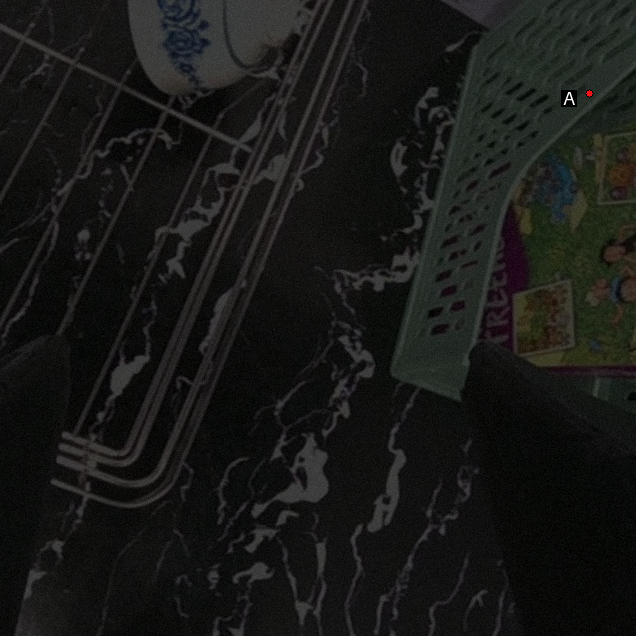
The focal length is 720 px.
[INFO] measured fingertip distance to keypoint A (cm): 28.9
